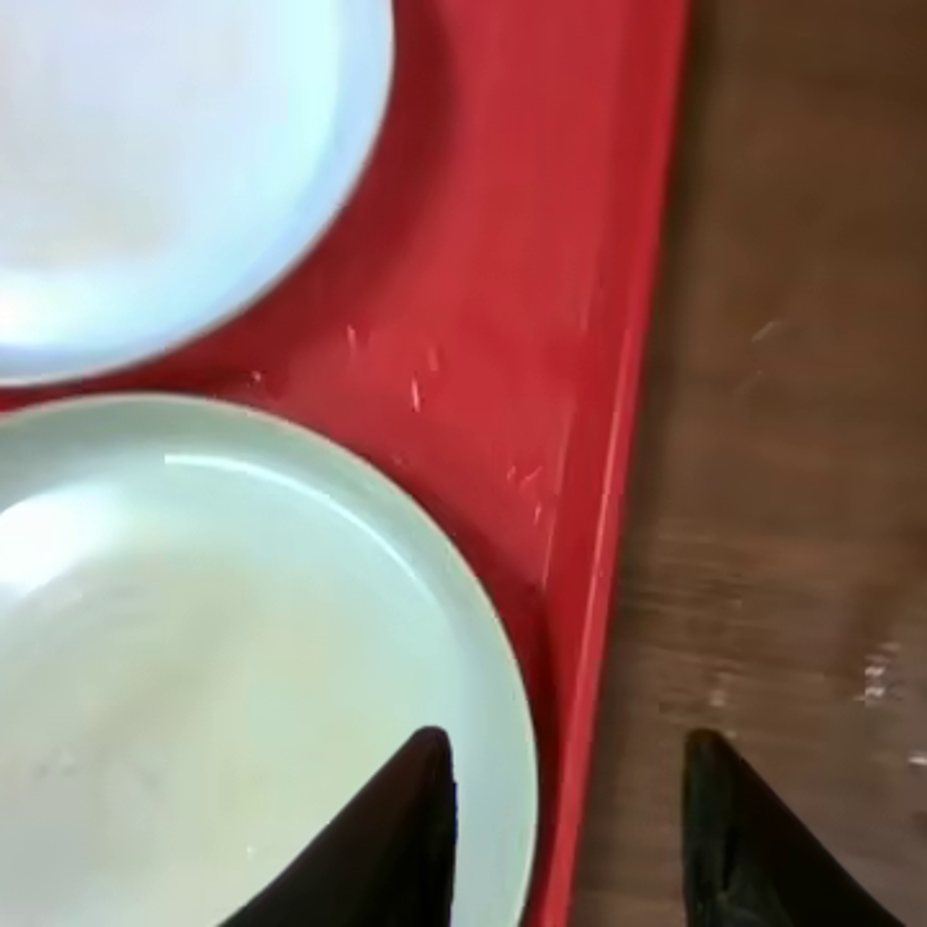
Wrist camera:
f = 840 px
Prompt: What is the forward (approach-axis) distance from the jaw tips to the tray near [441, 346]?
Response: approximately 14.7 cm

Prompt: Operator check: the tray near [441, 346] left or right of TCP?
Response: left

